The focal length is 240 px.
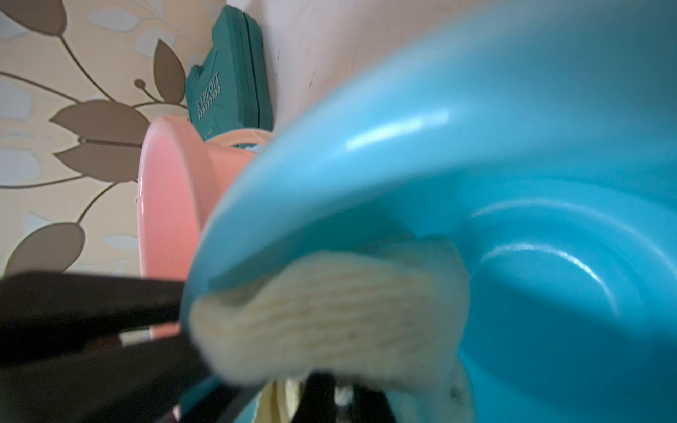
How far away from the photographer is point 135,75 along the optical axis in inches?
18.85

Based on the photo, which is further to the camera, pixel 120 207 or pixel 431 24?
pixel 120 207

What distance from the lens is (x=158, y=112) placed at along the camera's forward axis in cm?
52.2

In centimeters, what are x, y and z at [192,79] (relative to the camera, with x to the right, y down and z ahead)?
(-31.6, -25.5, 50.1)

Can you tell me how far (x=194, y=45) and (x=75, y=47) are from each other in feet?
0.625

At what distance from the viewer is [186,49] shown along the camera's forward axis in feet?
1.685

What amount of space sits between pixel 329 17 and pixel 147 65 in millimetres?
441

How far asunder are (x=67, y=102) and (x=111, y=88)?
0.071 m

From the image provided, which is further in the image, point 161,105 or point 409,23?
point 161,105

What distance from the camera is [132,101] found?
0.490 meters

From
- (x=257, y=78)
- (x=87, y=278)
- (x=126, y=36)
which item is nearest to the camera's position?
(x=87, y=278)

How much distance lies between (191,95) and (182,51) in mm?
91

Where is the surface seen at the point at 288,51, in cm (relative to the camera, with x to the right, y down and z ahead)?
(-7.3, -20.1, 32.7)

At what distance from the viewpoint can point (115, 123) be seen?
1.587 ft

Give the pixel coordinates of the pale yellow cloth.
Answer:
(329, 318)

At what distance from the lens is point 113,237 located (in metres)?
0.546

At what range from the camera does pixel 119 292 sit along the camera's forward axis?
0.075m

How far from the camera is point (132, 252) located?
58.4cm
